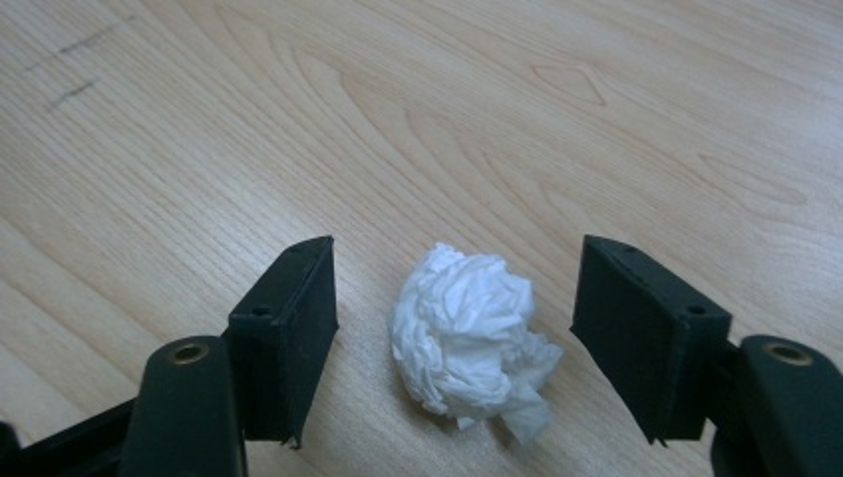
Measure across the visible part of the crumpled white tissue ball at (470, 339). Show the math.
True size ≈ 3.8 cm
Opposite edges: (389, 322), (556, 359)
Size in the image = √((556 − 389)² + (359 − 322)²) = 171 px
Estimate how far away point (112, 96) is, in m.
0.147
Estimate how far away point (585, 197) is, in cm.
13.9
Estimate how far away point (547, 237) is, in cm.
13.1
